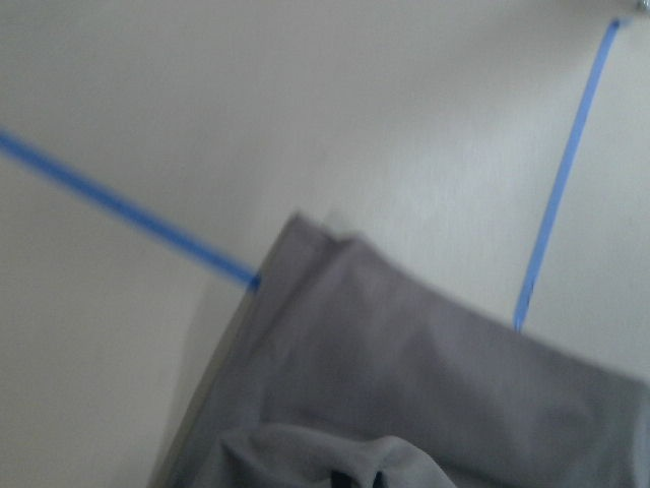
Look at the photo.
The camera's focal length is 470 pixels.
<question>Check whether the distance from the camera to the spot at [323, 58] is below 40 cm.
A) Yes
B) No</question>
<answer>A</answer>
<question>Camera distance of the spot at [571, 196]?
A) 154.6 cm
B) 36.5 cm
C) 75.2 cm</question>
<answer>B</answer>
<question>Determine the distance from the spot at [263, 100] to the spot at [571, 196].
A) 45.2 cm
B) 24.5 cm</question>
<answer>B</answer>
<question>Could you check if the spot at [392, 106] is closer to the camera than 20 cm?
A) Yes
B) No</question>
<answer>B</answer>
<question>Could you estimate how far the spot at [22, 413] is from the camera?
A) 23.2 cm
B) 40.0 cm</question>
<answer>A</answer>
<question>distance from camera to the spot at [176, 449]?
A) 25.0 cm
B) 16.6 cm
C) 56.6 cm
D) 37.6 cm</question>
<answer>A</answer>
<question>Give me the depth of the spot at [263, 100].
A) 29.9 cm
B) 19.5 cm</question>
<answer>A</answer>
